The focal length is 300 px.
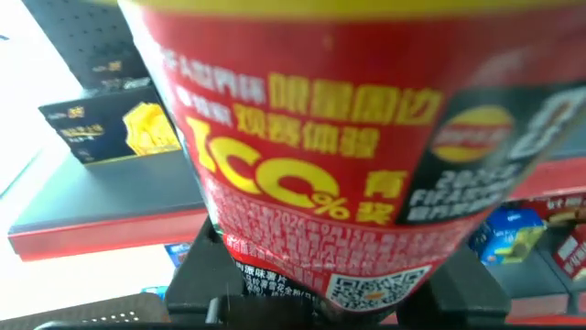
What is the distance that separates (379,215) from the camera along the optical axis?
0.05 metres

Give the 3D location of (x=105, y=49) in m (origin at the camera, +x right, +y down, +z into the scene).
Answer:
(-0.311, -0.196, 0.486)

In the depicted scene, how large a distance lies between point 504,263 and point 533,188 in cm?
40.4

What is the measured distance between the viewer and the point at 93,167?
0.43m

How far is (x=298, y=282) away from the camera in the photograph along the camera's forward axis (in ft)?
0.21

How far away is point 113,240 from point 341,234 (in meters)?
0.40

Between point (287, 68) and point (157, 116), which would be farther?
point (157, 116)

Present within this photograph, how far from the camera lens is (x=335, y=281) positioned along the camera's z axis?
0.06 m

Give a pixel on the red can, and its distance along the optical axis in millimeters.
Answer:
(320, 157), 41 millimeters

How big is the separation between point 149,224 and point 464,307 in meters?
0.35

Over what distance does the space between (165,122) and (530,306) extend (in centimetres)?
78.1

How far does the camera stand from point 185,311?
0.07m

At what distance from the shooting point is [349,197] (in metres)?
0.04

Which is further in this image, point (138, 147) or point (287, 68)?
point (138, 147)

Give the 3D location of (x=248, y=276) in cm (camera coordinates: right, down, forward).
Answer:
(-1.1, 2.5, 7.0)

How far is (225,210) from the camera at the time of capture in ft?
0.19

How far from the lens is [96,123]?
400mm

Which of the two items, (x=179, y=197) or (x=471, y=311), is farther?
(x=179, y=197)

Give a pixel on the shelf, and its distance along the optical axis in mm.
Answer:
[109,199], 380 mm
